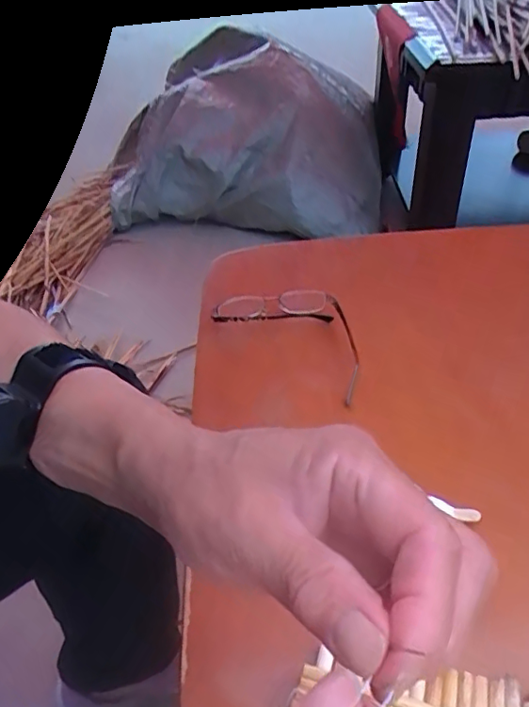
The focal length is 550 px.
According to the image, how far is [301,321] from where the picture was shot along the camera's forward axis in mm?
575

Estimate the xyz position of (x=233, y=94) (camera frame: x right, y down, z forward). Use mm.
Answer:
(-74, -628, 1326)

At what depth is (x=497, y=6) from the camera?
864mm

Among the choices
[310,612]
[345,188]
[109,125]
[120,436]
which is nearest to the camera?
[310,612]

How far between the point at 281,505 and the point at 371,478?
0.032 metres

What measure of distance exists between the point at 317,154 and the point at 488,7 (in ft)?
1.477

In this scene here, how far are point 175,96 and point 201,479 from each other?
4.602 feet

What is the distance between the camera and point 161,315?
128.7 cm

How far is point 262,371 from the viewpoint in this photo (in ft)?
1.818

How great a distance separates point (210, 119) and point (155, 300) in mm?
462

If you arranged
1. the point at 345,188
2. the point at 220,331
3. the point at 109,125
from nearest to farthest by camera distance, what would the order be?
the point at 220,331
the point at 345,188
the point at 109,125

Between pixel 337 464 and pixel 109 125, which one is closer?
pixel 337 464

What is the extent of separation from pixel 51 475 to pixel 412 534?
197mm

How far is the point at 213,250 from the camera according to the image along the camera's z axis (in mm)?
1357

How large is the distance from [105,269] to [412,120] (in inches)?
31.99

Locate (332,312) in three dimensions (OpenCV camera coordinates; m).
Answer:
(0.072, -0.043, 0.579)

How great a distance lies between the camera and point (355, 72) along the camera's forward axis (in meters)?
1.483

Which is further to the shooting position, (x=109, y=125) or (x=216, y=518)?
(x=109, y=125)

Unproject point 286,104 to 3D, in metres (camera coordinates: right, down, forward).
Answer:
(0.051, -0.577, 1.264)

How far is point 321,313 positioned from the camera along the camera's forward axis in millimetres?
589

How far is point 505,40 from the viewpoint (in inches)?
33.27

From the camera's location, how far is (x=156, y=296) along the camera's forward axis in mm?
1320

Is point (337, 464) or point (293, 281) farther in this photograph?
point (293, 281)
